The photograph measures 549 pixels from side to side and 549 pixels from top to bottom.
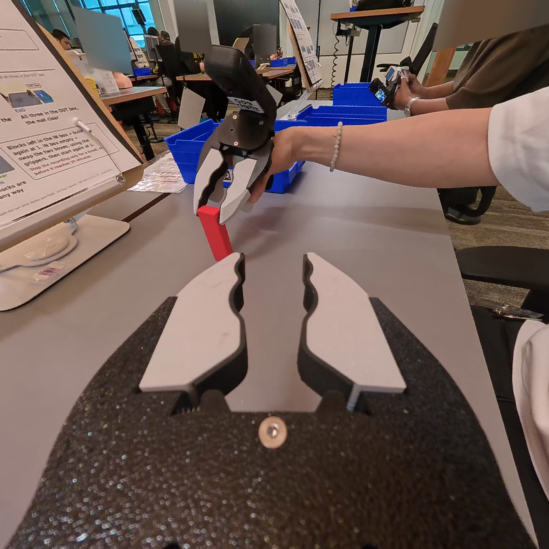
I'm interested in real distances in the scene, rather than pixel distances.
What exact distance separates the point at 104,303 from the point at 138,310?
5.3 cm

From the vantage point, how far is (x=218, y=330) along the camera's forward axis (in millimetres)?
77

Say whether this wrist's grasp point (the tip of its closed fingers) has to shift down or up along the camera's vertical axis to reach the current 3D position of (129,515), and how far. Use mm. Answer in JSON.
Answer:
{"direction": "down", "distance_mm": 51}

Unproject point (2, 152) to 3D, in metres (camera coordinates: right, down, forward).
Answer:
(-0.317, -0.142, 0.269)

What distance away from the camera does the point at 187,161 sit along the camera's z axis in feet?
1.76

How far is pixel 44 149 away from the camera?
298 millimetres

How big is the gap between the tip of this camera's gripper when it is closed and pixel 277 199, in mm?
394

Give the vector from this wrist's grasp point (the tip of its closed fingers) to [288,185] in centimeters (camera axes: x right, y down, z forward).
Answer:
(3.4, -20.4, 41.1)

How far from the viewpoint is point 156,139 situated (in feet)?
11.87

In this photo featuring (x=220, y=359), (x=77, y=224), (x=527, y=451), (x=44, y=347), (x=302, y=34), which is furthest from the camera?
(x=302, y=34)

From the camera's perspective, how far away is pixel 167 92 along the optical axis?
4198 mm

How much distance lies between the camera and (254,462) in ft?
0.15

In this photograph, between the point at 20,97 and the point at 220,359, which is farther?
the point at 20,97

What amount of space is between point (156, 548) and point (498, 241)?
2.12 metres

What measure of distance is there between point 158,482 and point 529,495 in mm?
343

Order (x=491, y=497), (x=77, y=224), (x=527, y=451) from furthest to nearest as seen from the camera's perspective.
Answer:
(x=77, y=224)
(x=527, y=451)
(x=491, y=497)

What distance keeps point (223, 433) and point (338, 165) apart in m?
0.40

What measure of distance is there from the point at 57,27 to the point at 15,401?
7.52 meters

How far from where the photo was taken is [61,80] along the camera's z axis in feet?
1.06

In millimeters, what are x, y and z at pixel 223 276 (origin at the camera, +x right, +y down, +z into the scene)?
(-23, 1, 105)

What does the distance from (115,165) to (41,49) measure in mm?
156

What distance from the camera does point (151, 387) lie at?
0.06 meters

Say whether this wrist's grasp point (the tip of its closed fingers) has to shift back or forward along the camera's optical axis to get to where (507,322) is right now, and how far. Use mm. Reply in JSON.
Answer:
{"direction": "forward", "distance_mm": 191}

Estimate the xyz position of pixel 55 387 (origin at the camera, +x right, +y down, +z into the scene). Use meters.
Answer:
(-0.222, 0.114, 0.233)

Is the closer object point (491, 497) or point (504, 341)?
point (491, 497)

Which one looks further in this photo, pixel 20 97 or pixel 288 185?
pixel 288 185

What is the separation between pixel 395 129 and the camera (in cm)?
32.0
